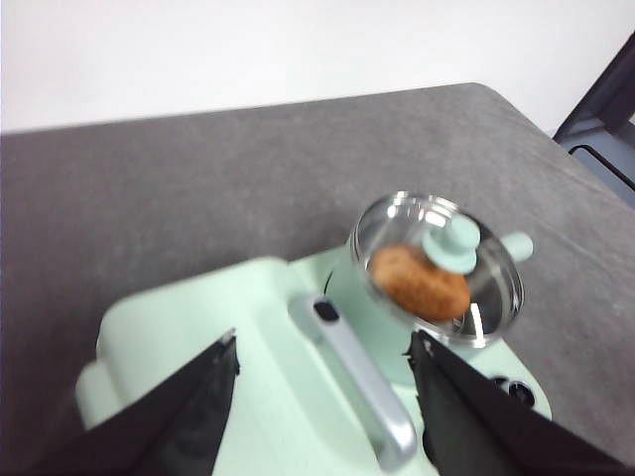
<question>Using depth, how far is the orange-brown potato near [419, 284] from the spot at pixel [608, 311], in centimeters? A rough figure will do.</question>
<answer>42 centimeters</answer>
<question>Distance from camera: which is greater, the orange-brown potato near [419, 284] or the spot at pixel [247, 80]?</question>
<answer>The spot at pixel [247, 80]</answer>
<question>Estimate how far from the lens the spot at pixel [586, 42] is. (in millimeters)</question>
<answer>1155 millimeters</answer>
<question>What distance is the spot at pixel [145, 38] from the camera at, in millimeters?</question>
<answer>530 millimeters</answer>
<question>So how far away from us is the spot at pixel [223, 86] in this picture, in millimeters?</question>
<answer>642 millimeters</answer>
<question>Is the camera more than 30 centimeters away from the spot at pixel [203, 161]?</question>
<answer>Yes</answer>
